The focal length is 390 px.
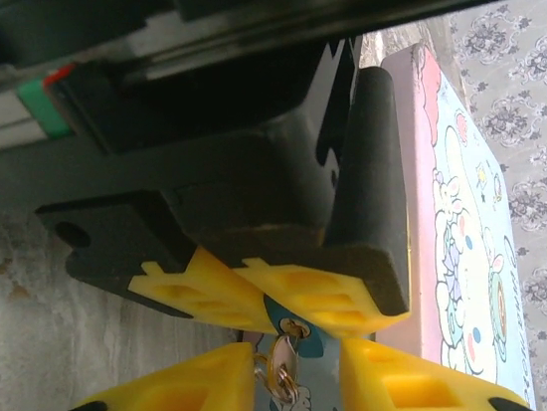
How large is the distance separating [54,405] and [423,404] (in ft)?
0.307

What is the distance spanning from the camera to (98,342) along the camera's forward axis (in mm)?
116

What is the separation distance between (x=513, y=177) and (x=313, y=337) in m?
0.477

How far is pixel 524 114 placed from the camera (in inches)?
18.02

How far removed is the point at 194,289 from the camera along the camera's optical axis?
0.079 metres

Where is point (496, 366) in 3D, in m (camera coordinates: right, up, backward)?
(0.086, -0.062, -0.143)

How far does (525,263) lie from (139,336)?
0.504 m

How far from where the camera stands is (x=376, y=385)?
0.067 metres

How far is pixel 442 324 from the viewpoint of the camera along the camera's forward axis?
11.1cm

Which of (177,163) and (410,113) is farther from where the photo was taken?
(410,113)

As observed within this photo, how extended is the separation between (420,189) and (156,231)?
81 millimetres

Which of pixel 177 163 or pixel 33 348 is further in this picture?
pixel 33 348

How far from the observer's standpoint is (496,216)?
17.9cm

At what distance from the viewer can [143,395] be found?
68mm

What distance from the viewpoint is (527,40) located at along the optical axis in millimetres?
449

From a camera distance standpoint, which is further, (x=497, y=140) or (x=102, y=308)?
(x=497, y=140)

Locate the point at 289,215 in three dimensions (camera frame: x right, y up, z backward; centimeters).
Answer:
(0.2, -0.1, -4.9)
